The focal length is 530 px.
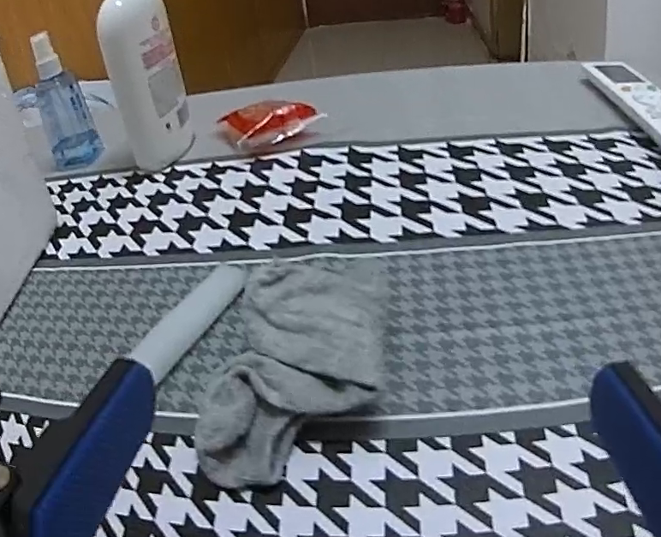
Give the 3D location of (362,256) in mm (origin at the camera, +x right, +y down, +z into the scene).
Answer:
(17, -6, 282)

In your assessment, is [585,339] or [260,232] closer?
[585,339]

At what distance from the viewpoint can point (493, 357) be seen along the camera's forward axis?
0.703 feet

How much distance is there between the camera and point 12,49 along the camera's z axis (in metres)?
1.370

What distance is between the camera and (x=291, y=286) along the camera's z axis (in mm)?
216

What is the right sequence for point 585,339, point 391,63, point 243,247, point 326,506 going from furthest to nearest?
point 391,63
point 243,247
point 585,339
point 326,506

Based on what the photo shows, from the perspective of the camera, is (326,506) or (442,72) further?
(442,72)

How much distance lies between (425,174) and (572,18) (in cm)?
133.7

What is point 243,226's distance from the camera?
32.1cm

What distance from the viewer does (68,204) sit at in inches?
15.22

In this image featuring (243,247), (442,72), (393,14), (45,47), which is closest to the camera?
(243,247)

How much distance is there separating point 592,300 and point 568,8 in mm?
1473

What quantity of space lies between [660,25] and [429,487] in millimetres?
1341

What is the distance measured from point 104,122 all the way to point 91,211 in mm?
202

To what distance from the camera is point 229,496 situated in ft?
0.599

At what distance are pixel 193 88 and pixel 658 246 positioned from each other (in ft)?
5.704

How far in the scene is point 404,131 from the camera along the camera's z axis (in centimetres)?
39.0

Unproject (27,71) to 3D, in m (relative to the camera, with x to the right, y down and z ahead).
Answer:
(-1.004, -0.606, 1.419)

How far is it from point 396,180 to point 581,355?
175 mm

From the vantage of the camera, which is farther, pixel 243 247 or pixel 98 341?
pixel 243 247

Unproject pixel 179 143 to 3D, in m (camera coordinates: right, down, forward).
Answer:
(-0.124, -0.099, 0.407)

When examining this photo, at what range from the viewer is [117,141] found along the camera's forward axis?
0.468 m

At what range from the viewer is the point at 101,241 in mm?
336
